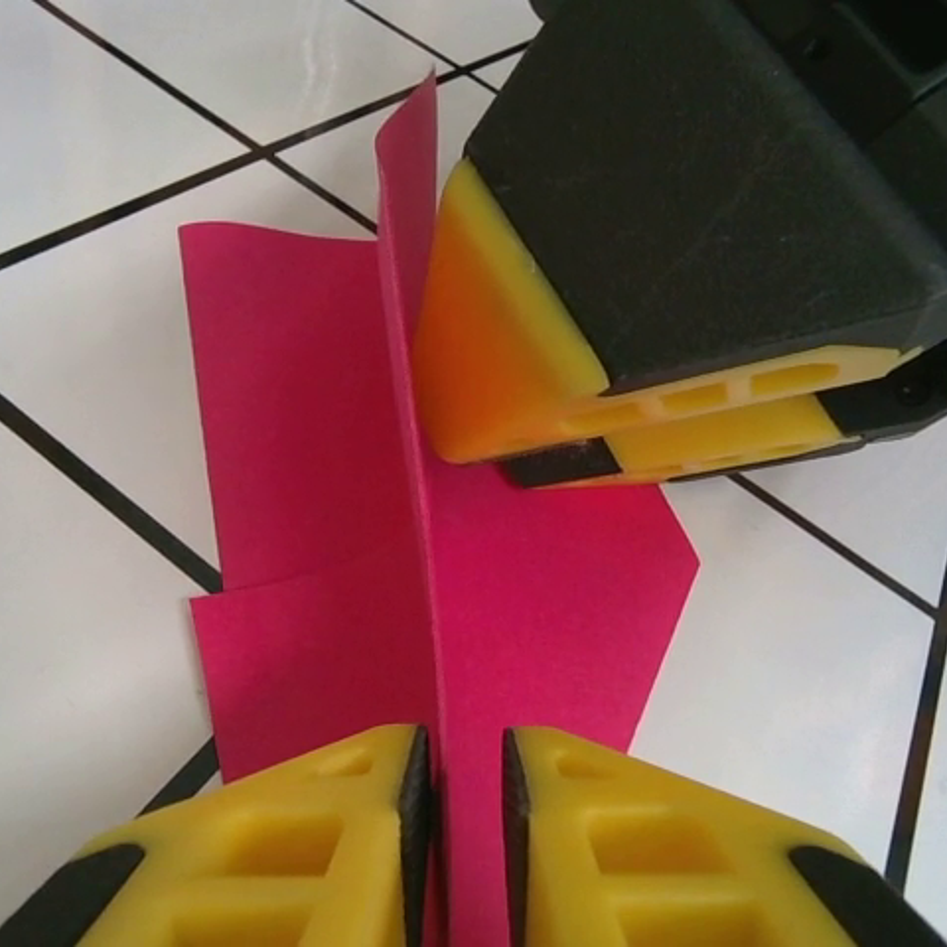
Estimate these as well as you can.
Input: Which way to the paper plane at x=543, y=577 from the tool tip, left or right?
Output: Right.
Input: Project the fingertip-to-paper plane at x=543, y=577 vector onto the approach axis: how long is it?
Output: 5.4 cm.
